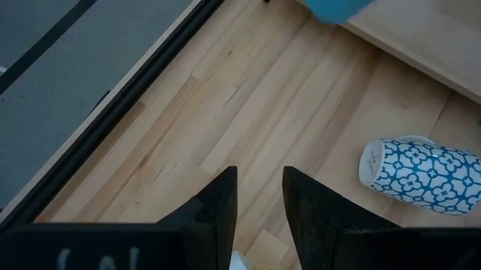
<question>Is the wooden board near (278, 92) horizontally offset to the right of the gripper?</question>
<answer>yep</answer>
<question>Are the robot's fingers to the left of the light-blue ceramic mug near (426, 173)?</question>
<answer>yep</answer>
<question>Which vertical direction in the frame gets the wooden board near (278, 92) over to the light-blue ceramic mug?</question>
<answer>down</answer>
